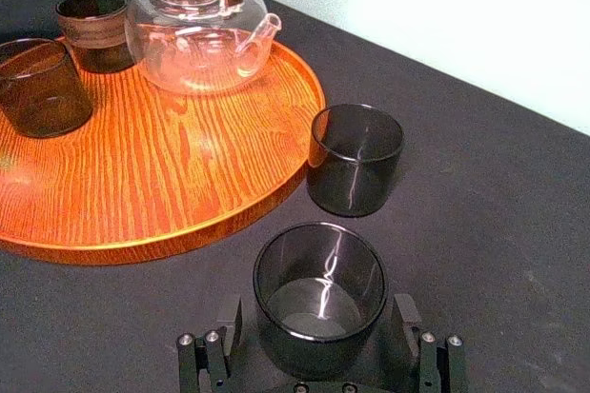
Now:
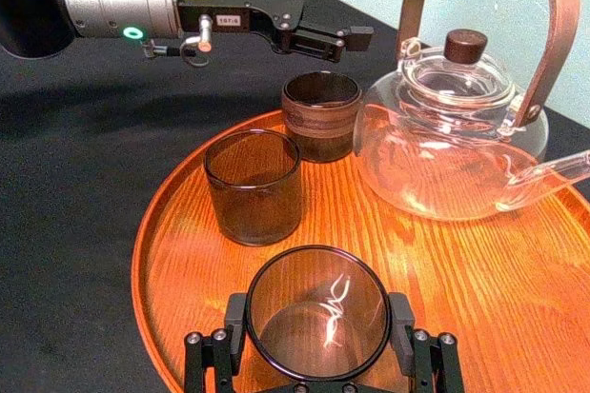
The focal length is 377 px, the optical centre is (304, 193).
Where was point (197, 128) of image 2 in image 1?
out of view
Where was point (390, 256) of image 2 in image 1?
[166, 124]
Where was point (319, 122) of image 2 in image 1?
[94, 32]
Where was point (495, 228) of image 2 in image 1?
[248, 94]
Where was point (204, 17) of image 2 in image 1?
out of view
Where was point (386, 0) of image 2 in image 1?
out of view
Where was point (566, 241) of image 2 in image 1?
[295, 93]
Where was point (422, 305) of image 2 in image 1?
[189, 147]
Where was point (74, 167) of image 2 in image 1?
out of view
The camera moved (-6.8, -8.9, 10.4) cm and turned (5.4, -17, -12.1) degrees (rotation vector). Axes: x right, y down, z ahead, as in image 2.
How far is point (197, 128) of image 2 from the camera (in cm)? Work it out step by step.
In image 1: out of view, so can't triangulate
Depth ≈ 40.0 cm
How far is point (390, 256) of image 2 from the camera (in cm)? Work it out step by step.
In image 1: (166, 124)
Lens distortion: small
Without the rotation = (166, 124) rotated by (-5.4, 17, 12.1) degrees = (296, 149)
Parallax in y = 149 - 256 = -107 px
Pixels from centre = 149 - 193 = -44 px
Depth = (focal length * move down - pixels from centre * move ahead) / parallax = (377 * (-8.9) - (-44) * 10.4) / (-107) = (-3355.3 - (-457.6)) / (-107) = -2897.7 / (-107) = 27.1 cm
